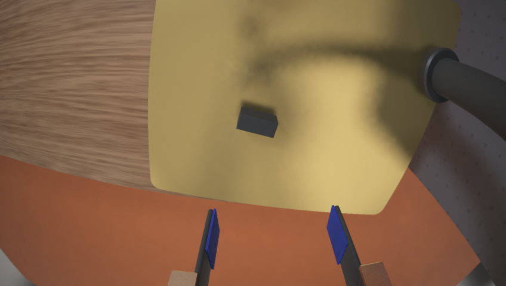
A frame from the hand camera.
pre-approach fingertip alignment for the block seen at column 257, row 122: Left 1 cm, then up 1 cm
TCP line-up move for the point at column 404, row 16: Right 19 cm, then up 16 cm
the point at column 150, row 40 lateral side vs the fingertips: Left
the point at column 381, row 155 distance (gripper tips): 28 cm
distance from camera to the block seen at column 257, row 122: 28 cm
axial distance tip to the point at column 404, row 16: 18 cm
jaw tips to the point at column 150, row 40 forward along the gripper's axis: 18 cm
